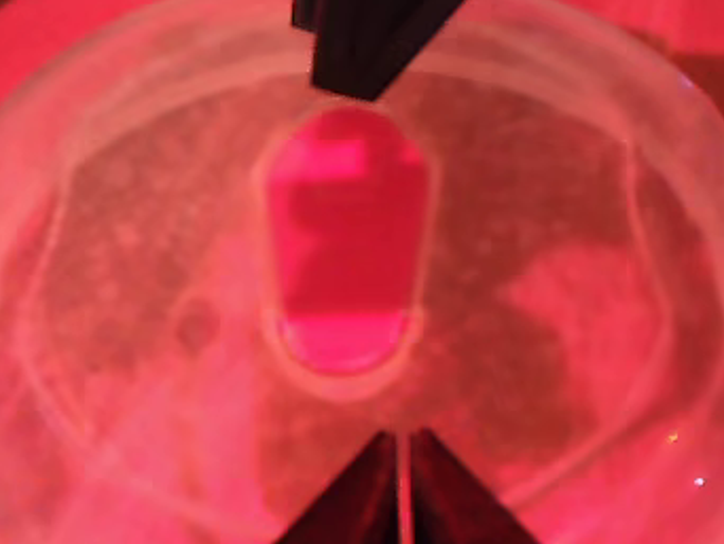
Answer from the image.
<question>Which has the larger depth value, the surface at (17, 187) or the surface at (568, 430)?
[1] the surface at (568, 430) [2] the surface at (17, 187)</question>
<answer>[2]</answer>
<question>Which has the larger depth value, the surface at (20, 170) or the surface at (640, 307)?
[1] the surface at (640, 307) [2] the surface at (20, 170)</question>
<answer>[2]</answer>
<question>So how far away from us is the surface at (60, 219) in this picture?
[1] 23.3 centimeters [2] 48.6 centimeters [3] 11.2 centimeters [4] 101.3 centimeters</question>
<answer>[1]</answer>
